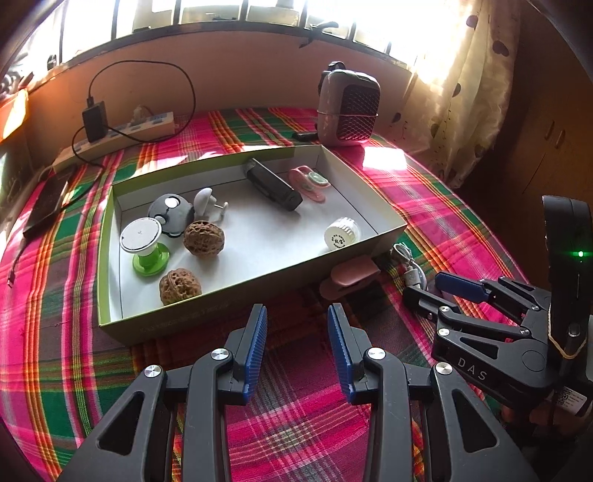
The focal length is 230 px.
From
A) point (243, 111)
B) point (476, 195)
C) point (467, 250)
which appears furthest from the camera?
point (476, 195)

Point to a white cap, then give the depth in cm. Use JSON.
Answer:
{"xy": [343, 235], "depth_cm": 17.7}

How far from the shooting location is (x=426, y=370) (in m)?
0.068

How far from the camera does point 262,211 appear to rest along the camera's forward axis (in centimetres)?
21.3

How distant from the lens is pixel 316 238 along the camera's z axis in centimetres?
20.3

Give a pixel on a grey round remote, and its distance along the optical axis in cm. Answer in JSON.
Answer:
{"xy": [171, 211], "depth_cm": 16.7}

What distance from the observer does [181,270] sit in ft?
0.438

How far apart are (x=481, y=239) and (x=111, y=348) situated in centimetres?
44.5

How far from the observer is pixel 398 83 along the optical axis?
0.518 m

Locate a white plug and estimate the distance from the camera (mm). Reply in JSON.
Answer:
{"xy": [205, 200], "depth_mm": 180}

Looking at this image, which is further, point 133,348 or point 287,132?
point 287,132

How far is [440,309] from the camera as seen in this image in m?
0.128

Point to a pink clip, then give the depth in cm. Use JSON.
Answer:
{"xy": [309, 182], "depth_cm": 22.6}

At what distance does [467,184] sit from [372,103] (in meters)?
0.640

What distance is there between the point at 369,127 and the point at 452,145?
475 millimetres

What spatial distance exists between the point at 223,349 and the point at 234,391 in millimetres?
19

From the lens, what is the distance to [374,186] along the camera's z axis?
0.935 feet

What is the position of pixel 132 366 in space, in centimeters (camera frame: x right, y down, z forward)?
(-10.7, 7.4, 10.6)

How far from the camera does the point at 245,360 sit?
7.5cm

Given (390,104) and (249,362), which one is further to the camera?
(390,104)

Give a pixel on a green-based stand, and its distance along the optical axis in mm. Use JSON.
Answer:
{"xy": [146, 248], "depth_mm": 128}

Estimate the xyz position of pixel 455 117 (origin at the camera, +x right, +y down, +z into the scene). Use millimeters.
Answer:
(506, -430, 503)
